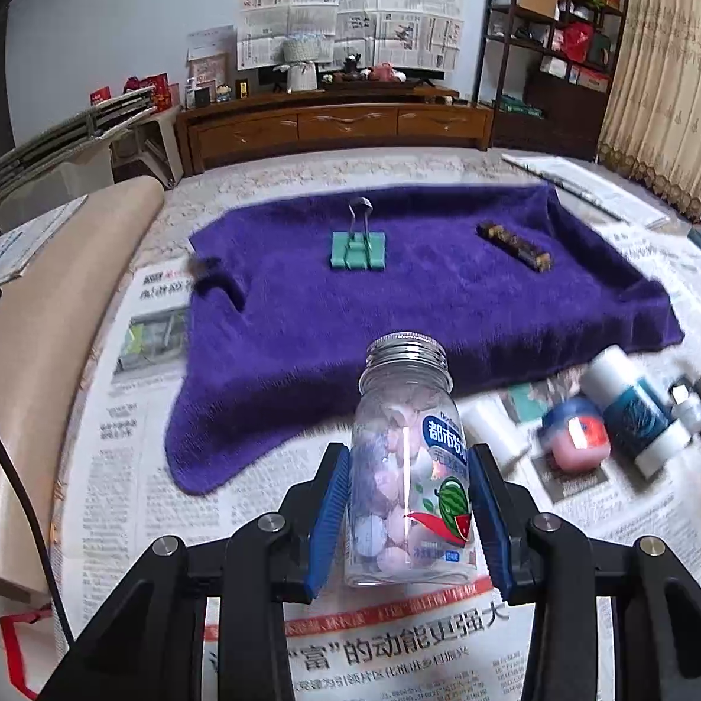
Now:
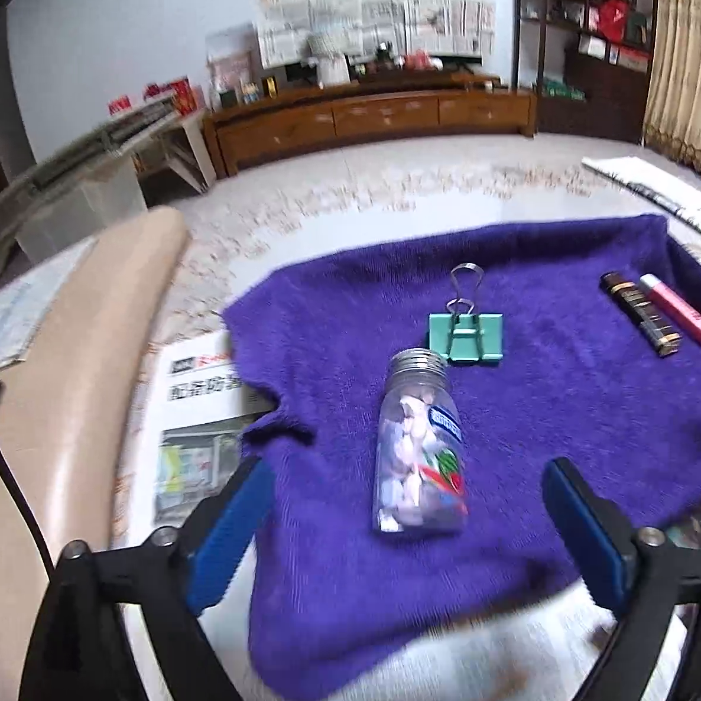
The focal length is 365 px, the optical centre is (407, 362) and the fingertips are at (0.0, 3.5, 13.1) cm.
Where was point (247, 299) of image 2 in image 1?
[206, 228]
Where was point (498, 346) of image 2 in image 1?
[382, 256]
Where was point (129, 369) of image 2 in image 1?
[110, 280]
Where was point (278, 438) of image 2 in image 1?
[215, 288]
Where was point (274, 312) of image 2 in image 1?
[226, 231]
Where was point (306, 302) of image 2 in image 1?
[250, 230]
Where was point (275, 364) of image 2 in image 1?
[221, 254]
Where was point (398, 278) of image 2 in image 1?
[318, 219]
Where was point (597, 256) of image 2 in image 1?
[482, 212]
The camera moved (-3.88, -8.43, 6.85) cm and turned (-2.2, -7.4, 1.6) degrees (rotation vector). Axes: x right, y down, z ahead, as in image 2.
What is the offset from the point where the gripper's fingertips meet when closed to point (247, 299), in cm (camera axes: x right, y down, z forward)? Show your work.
Match in image 1: (206, 228)
Lens distortion: too large to triangulate
Estimated depth: about 21.0 cm
Right of the camera: about -10.0 cm
Down from the camera: about -3.9 cm
From the fingertips = (right, down, depth) - fingertips = (-10.0, -3.9, 21.0) - (0.0, 3.5, 13.1) = (-10.0, -7.4, 7.9) cm
Between the fingers? no
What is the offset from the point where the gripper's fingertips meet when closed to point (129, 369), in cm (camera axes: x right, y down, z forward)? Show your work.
Match in image 1: (110, 280)
Lens distortion: too large to triangulate
Estimated depth: about 21.1 cm
Right of the camera: about -20.5 cm
Down from the camera: about 0.5 cm
From the fingertips = (right, down, depth) - fingertips = (-20.5, 0.5, 21.1) - (0.0, 3.5, 13.1) = (-20.5, -3.0, 8.0) cm
Between the fingers? no
